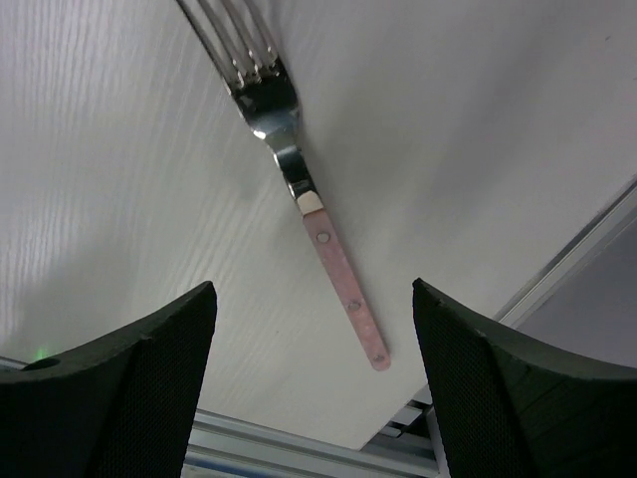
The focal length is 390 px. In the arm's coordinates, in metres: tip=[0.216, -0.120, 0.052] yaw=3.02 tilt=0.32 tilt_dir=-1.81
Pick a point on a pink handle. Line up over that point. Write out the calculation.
Pink handle: pixel (317, 221)
Where the gripper would land: (308, 243)
Error right in the image ≈ 0.004 m
Error up in the image ≈ 0.012 m
Image right, in the arm's axes = (cos(yaw), sin(yaw)) = (cos(3.02), sin(3.02)) = (-0.993, 0.121)
Image up, in the arm's axes = (-sin(yaw), cos(yaw)) = (-0.121, -0.993)
Move = error right × image right + error up × image up = 0.004 × (-0.993, 0.121) + 0.012 × (-0.121, -0.993) = (-0.005, -0.011) m
Target = tip + move = (0.216, -0.120) + (-0.005, -0.011) = (0.211, -0.131) m
Distance to move = √((-0.005)² + (-0.011)²) = 0.012 m
Already lined up (within 0.02 m)? 0.012 < 0.02, so yes
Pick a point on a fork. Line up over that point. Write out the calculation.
Fork: pixel (249, 64)
Where the gripper would land: (308, 243)
Error right in the image ≈ -0.020 m
Error up in the image ≈ 0.076 m
Image right, in the arm's axes = (cos(yaw), sin(yaw)) = (cos(3.02), sin(3.02)) = (-0.993, 0.121)
Image up, in the arm's axes = (-sin(yaw), cos(yaw)) = (-0.121, -0.993)
Move = error right × image right + error up × image up = -0.020 × (-0.993, 0.121) + 0.076 × (-0.121, -0.993) = (0.011, -0.078) m
Target = tip + move = (0.216, -0.120) + (0.011, -0.078) = (0.227, -0.198) m
Distance to move = √(0.011² + (-0.078)²) = 0.079 m
Already lined up (within 0.02 m)? 0.079 ≥ 0.02, so no
